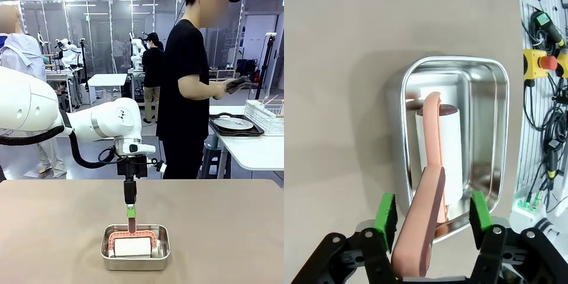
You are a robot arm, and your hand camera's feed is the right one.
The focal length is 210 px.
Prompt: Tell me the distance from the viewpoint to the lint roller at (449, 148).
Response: Roughly 20.2 cm.

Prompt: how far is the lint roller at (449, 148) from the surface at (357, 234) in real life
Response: Roughly 12.2 cm.

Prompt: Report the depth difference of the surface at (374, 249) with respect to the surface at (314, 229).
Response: Roughly -10.9 cm.

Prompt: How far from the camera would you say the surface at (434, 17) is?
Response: Roughly 21.1 cm.

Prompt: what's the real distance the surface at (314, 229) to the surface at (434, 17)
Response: Roughly 26.7 cm.

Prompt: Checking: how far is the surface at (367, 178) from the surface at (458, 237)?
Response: Roughly 20.1 cm.

